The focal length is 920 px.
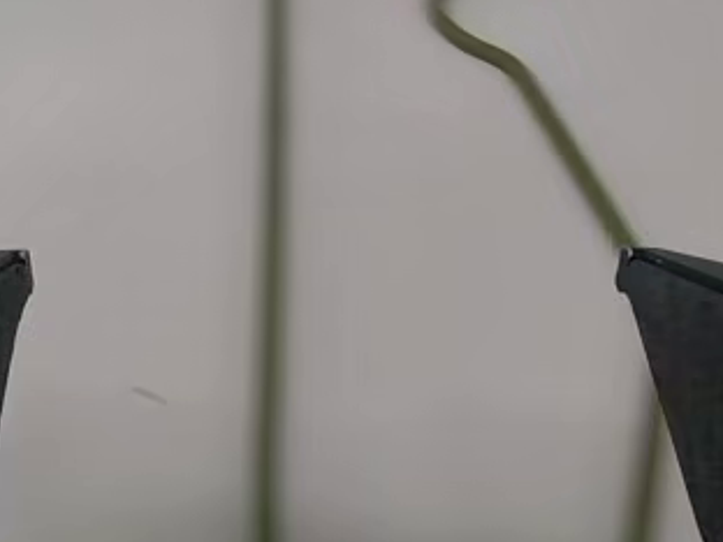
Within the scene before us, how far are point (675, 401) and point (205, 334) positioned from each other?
91 millimetres

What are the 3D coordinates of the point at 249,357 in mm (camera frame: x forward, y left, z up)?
(168, 21, -16)

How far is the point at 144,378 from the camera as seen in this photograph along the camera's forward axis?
0.16 meters

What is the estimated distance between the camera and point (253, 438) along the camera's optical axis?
0.521ft

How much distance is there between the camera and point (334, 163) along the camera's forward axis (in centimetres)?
20.3

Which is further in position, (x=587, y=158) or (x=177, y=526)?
(x=587, y=158)

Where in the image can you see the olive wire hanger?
(269, 216)

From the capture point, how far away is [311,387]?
169 mm

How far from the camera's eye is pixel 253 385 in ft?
0.54

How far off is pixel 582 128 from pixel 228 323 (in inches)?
4.45

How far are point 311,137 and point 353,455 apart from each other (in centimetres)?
7.5

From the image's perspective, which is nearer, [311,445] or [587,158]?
[311,445]

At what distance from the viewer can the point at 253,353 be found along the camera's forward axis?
0.553ft

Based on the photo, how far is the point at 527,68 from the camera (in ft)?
0.79

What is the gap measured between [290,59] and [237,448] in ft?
0.33

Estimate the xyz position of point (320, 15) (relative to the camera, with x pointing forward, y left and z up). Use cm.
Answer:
(23.1, 1.0, 6.5)

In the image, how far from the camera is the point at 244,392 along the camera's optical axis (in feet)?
0.54

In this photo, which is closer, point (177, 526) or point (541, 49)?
point (177, 526)
